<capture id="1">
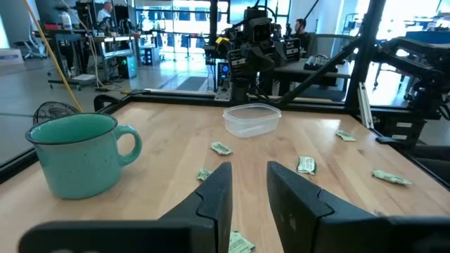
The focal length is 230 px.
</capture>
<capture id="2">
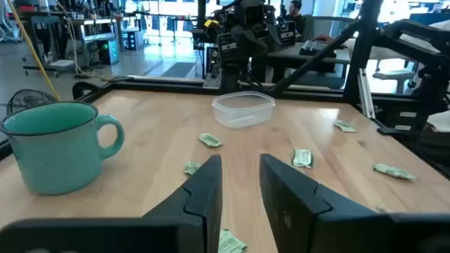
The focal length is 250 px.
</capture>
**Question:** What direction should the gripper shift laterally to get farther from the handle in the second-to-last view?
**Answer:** Right

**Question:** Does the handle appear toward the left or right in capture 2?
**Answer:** Left

